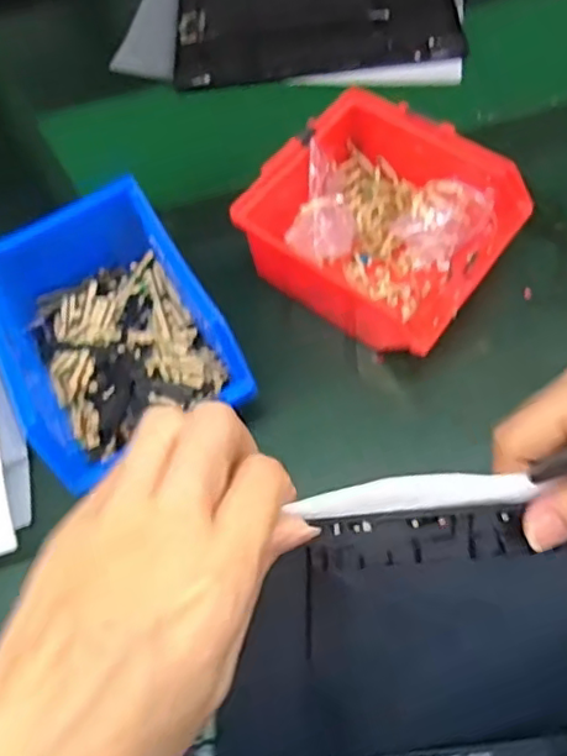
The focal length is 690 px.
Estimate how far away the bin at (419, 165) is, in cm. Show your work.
Edge pixels: (282, 146), (478, 288)
Actual span ≈ 14.4 cm
Apparent span = √((478 - 282)² + (288 - 146)²) = 242 px
Depth = focal length · actual span / apparent span = 690 · 14.4 / 242 = 41.1 cm
